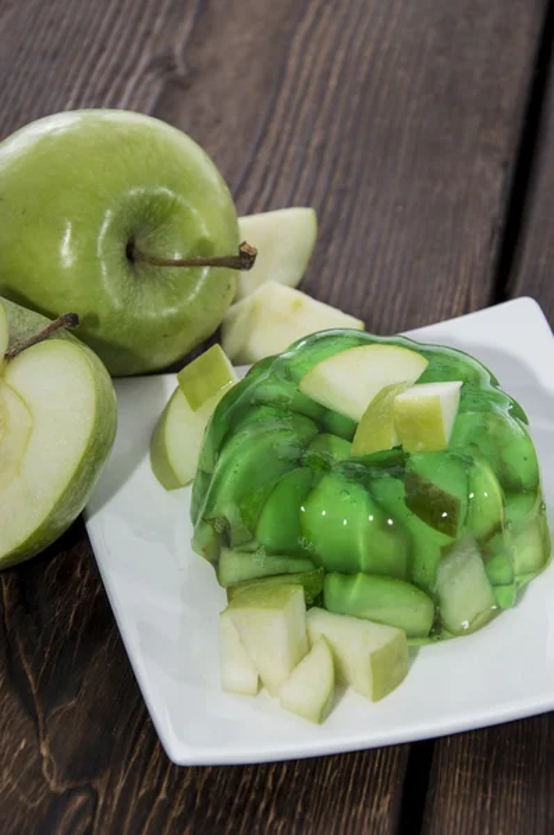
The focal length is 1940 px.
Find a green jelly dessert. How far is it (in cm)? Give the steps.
Pixel: (375, 483)
Edges: (205, 439), (547, 530)
Size in pixels = √((547 - 205)² + (530 - 439)²) = 354 px
Actual size ≈ 9.5 cm
Depth = focal length · actual size / size in pixels = 1940 · 9.5 / 354 = 52.1 cm
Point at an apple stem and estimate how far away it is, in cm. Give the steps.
Pixel: (201, 262)
Edges: (130, 258), (255, 259)
Size in pixels = √((255 - 130)² + (259 - 258)²) = 125 px
Actual size ≈ 3.7 cm
Depth = focal length · actual size / size in pixels = 1940 · 3.7 / 125 = 57.4 cm
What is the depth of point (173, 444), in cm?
57.1
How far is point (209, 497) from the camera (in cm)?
53.7
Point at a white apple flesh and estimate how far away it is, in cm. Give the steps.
Pixel: (276, 322)
Edges: (222, 333), (358, 319)
Size in pixels = √((358 - 222)² + (333 - 319)²) = 137 px
Actual size ≈ 4.4 cm
Depth = focal length · actual size / size in pixels = 1940 · 4.4 / 137 = 62.3 cm
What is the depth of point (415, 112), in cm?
73.1
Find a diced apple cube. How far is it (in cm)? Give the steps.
Pixel: (272, 629)
Edges: (266, 586), (277, 693)
Size in pixels = √((277 - 266)² + (693 - 586)²) = 108 px
Actual size ≈ 2.8 cm
Depth = focal length · actual size / size in pixels = 1940 · 2.8 / 108 = 50.3 cm
